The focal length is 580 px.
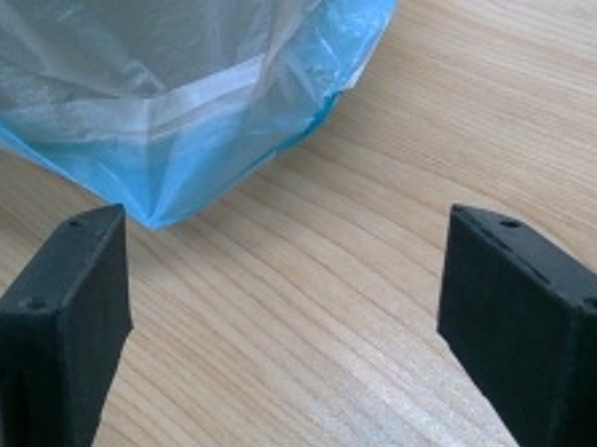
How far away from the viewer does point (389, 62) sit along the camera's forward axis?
0.235 meters

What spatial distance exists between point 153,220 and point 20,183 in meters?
0.088

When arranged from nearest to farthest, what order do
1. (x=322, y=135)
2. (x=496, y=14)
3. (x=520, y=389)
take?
(x=520, y=389)
(x=322, y=135)
(x=496, y=14)

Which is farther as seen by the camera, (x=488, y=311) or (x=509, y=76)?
(x=509, y=76)

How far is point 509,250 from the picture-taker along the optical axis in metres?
0.088

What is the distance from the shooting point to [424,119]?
0.685 ft

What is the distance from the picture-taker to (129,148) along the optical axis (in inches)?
6.37

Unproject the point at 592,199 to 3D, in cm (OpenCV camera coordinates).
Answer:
(8.3, -0.7, 17.5)

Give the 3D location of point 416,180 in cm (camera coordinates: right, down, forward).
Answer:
(3.7, -1.4, 19.0)

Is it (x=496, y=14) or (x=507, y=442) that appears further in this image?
(x=496, y=14)

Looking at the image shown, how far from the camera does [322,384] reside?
0.149m

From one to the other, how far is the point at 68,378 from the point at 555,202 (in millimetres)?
150

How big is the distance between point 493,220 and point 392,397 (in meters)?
0.064

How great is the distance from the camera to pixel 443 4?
0.256 meters

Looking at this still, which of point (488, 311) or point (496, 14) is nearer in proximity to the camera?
point (488, 311)

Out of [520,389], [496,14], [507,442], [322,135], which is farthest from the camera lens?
[496,14]

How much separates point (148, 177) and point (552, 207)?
0.381 feet

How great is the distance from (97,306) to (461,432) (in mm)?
92

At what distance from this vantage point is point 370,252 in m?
0.174

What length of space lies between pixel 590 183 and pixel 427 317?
0.216ft

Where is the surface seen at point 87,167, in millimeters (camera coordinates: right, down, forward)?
(-62, -16, 163)

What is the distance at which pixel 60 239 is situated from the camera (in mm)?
87

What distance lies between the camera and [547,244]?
0.291 feet
